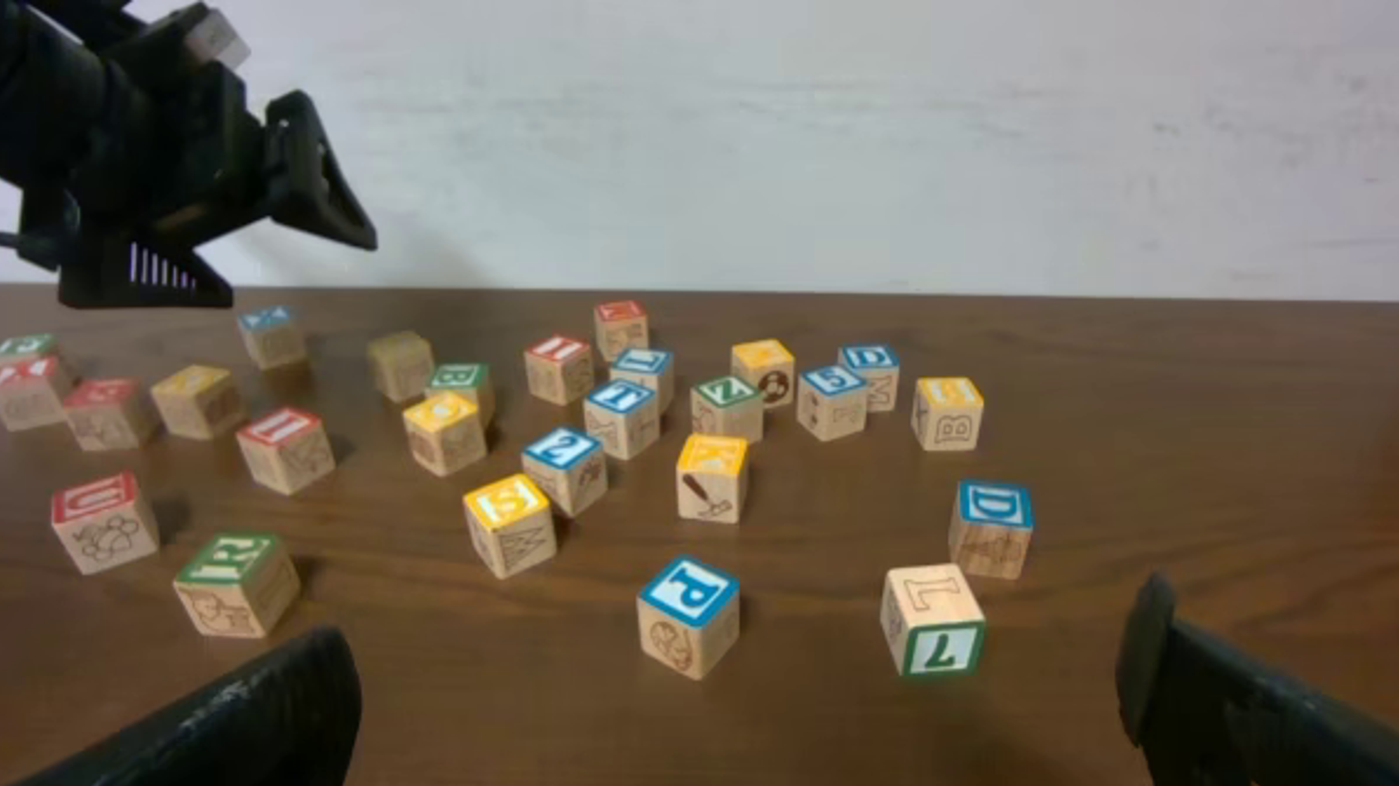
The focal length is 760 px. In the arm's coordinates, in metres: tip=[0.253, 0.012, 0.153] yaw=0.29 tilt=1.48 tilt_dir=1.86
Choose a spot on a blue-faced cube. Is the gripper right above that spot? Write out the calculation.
Blue-faced cube: pixel (688, 599)
Going straight down, the gripper lands: below the image
Error right in the image ≈ -0.020 m
Error up in the image ≈ 0.151 m
Image right, in the arm's axes = (cos(yaw), sin(yaw)) = (cos(0.29), sin(0.29)) = (0.958, 0.286)
Image up, in the arm's axes = (-sin(yaw), cos(yaw)) = (-0.286, 0.958)
Move = error right × image right + error up × image up = -0.020 × (0.958, 0.286) + 0.151 × (-0.286, 0.958) = (-0.062, 0.139) m
Goal = tip + move = (0.253, 0.012) + (-0.062, 0.139) = (0.191, 0.151) m
Length of the move = √((-0.062)² + 0.139²) = 0.152 m
Lined up (within 0.02 m)? 0.152 ≥ 0.02, so no
